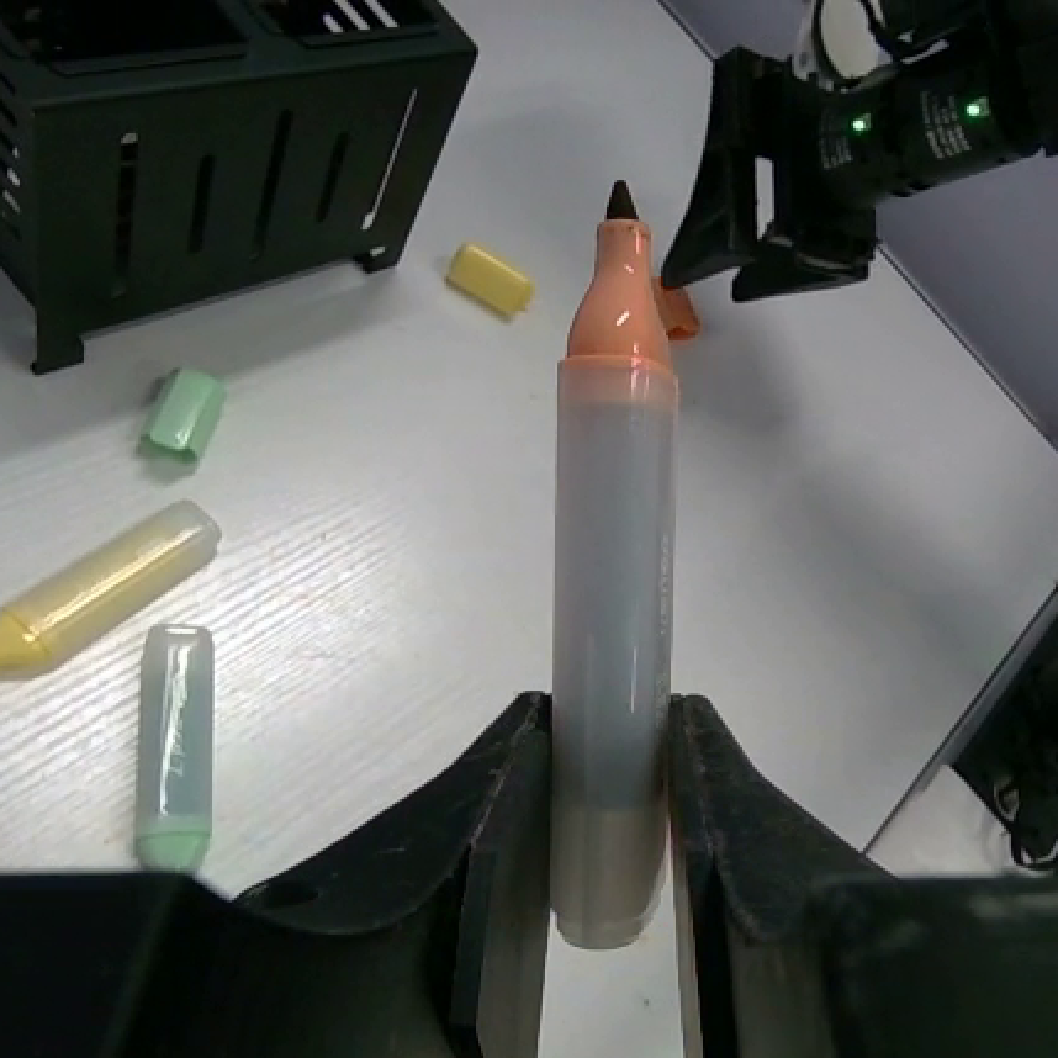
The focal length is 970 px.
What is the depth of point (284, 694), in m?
0.372
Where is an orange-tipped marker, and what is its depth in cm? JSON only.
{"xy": [612, 615], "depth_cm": 12.4}
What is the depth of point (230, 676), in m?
0.365
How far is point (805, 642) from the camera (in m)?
0.521
